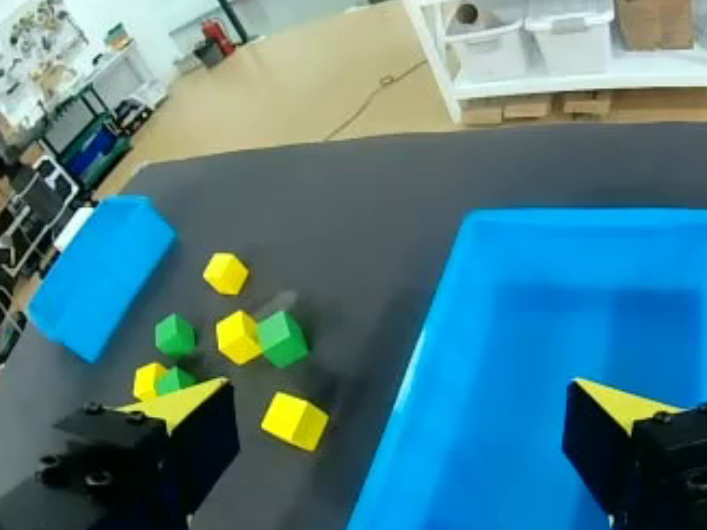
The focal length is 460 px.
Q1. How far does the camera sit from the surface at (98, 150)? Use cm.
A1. 366 cm.

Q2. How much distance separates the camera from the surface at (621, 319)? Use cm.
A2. 26 cm.

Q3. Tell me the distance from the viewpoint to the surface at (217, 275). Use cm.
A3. 46 cm.

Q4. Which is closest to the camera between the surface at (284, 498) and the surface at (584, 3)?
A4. The surface at (284, 498).

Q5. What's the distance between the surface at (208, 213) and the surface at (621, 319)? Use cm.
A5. 53 cm.

